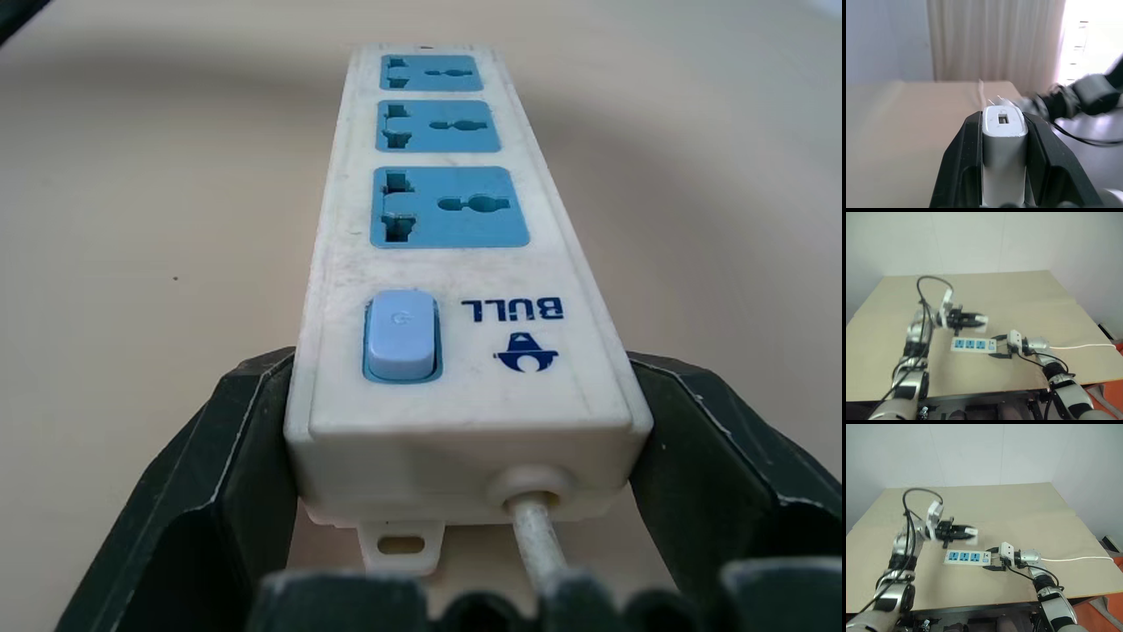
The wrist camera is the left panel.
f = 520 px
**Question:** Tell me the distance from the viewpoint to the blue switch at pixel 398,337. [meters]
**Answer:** approximately 0.08m

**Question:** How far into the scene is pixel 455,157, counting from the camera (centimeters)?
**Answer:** approximately 12cm

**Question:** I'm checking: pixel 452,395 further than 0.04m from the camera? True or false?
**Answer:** true

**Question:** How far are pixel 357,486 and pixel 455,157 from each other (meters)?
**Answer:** approximately 0.08m

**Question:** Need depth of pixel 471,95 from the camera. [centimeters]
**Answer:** approximately 15cm

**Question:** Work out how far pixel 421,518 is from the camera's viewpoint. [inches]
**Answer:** approximately 3in

